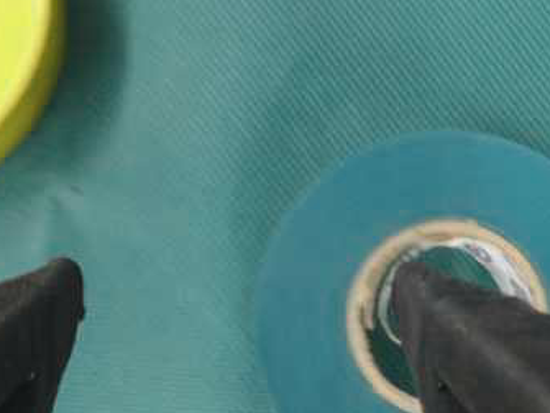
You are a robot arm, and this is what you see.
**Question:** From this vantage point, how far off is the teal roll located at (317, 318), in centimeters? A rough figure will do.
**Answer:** ~20 centimeters.

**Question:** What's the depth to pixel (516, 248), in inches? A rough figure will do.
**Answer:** ~8 inches.

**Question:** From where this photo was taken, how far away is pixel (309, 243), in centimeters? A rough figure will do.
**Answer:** ~20 centimeters.

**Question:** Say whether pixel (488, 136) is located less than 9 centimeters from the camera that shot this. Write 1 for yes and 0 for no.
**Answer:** 0

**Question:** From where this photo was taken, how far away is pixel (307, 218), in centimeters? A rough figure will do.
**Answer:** ~20 centimeters.

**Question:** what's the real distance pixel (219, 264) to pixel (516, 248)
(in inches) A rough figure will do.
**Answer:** ~2 inches.

